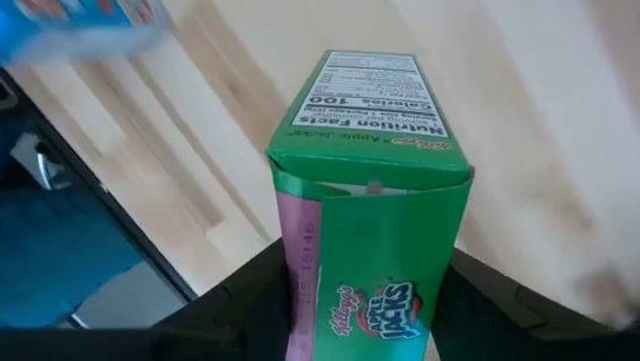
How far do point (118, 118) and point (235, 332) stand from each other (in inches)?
11.99

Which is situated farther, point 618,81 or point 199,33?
point 199,33

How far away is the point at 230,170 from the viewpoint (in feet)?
1.013

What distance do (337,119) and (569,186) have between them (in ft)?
0.766

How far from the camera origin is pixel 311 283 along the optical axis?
87mm

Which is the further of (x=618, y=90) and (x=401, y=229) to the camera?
(x=618, y=90)

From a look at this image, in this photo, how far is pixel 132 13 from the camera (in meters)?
0.235

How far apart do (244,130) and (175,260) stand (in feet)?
0.511

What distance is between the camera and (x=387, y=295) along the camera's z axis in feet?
0.283

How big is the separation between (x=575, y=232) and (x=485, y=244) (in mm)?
61

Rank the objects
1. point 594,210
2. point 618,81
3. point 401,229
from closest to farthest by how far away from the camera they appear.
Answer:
point 401,229
point 618,81
point 594,210

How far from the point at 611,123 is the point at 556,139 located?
1.22 inches

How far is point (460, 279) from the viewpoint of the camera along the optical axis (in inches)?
3.08

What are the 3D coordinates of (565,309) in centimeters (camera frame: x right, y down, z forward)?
(4.2, 2.2, 6.4)

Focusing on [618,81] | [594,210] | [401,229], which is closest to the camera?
[401,229]

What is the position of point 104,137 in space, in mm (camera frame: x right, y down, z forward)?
(-182, -36, 321)

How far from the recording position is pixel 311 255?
83 millimetres

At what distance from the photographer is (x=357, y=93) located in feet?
0.376

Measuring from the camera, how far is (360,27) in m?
0.247

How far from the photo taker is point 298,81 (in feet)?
0.882

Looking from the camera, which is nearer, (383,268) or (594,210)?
(383,268)

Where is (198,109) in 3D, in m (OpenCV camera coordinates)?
(-0.093, -0.055, 0.293)

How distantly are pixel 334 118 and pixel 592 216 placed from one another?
25.3cm
